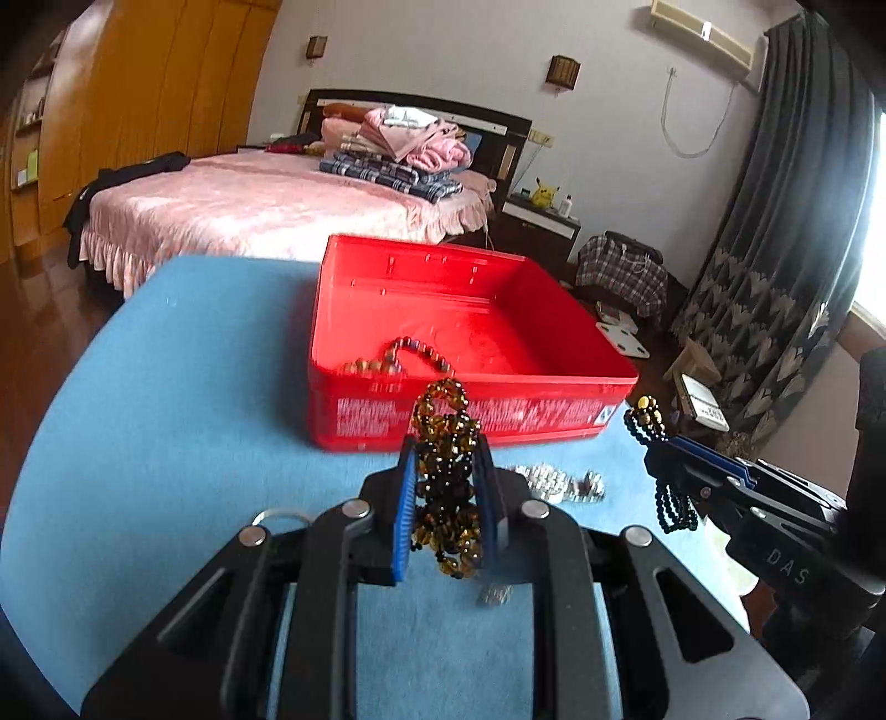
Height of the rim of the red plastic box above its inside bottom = 0.07 m
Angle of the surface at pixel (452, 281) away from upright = 1 degree
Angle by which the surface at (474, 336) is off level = 1 degree
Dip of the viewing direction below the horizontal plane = 36 degrees
